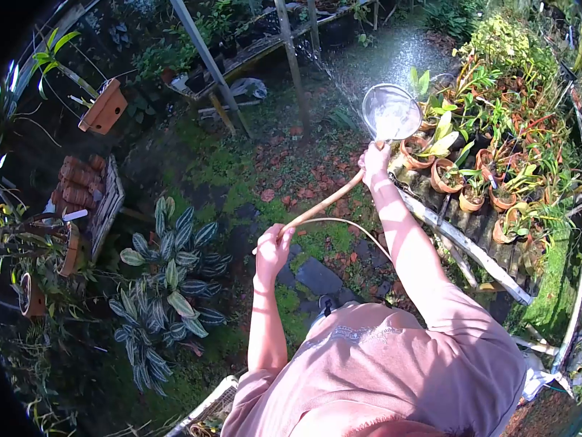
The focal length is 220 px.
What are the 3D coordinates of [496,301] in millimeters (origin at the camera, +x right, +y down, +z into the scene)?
(1393, 573, 963)

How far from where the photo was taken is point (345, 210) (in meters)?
1.596

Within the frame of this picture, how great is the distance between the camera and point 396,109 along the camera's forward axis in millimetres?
585

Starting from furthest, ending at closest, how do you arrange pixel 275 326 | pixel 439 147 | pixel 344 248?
pixel 344 248, pixel 439 147, pixel 275 326

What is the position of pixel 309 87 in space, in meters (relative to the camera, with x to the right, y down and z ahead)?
(0.156, -1.303, 1.956)

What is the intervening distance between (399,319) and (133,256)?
1.407 metres

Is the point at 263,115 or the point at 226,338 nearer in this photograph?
the point at 226,338

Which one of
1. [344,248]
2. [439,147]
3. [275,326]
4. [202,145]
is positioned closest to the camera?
[275,326]

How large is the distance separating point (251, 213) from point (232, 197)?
8.98 inches

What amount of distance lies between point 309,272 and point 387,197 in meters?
1.095

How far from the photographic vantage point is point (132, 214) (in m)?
1.658

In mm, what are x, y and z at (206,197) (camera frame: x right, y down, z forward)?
(-735, -182, 1849)

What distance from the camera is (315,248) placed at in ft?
5.005

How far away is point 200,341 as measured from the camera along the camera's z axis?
1522 millimetres

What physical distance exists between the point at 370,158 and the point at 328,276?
3.508ft

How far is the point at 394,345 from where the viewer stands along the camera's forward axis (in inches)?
9.10

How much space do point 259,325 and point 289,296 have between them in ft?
3.359

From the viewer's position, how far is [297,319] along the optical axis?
4.490 ft

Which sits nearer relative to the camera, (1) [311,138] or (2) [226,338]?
(2) [226,338]

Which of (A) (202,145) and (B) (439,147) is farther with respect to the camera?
(A) (202,145)

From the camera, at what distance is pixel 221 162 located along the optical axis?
75.70 inches

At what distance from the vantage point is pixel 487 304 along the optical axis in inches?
38.45

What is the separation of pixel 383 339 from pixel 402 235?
0.229 m
